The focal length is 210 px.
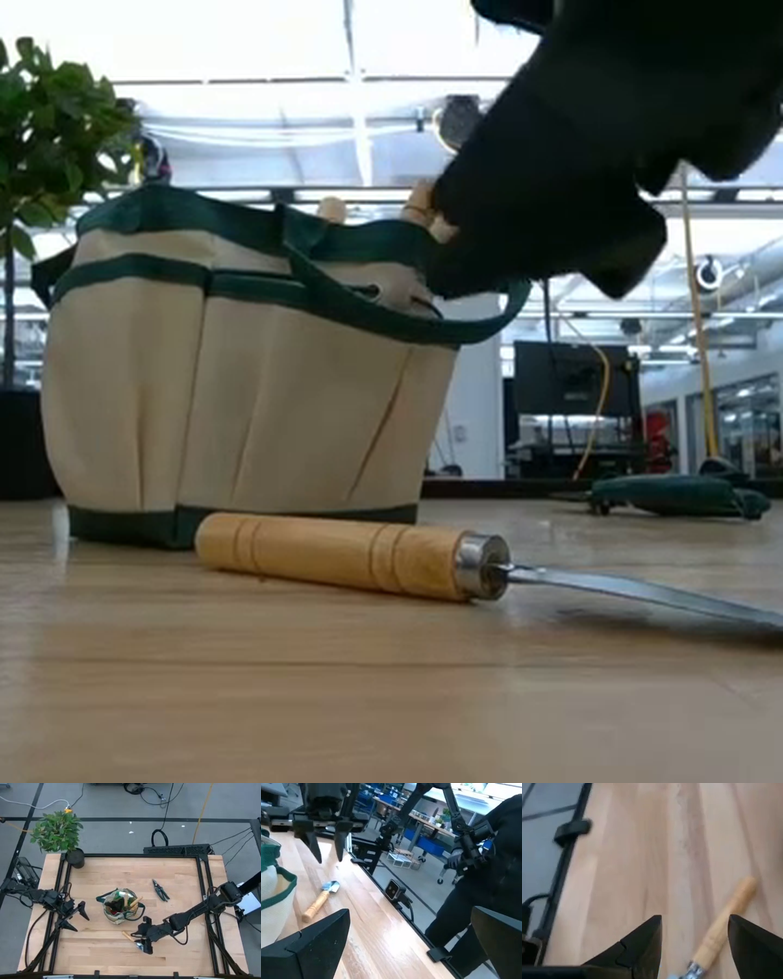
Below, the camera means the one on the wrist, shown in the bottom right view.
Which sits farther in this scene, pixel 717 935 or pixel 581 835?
pixel 581 835

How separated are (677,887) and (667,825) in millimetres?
94

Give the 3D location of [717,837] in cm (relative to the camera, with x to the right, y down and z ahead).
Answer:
(7.6, -5.1, 24.0)

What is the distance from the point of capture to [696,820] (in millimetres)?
265

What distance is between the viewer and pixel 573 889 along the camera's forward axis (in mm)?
279

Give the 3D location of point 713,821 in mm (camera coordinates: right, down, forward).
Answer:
(75, -74, 254)

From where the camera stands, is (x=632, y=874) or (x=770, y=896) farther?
(x=632, y=874)

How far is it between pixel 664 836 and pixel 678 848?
30mm

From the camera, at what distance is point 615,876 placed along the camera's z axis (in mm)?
265

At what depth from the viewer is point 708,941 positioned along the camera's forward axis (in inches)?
6.84

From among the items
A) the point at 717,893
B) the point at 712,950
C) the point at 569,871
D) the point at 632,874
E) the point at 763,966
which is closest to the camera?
the point at 763,966

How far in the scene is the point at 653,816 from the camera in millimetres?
296

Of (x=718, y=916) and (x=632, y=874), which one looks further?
(x=632, y=874)

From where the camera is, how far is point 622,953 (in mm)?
65

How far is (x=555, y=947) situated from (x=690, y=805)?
23.9 cm

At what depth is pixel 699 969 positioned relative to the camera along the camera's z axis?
0.168m

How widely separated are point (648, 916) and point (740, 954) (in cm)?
14.2

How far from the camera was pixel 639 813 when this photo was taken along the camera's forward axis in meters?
0.309

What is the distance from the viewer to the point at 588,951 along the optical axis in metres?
0.224

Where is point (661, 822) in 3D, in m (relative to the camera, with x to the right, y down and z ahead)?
(0.013, -0.079, 0.284)

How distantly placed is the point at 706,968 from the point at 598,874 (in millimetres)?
177

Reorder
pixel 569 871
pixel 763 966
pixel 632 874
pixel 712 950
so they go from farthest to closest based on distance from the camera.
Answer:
pixel 569 871 → pixel 632 874 → pixel 712 950 → pixel 763 966

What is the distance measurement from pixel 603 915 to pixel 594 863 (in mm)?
81
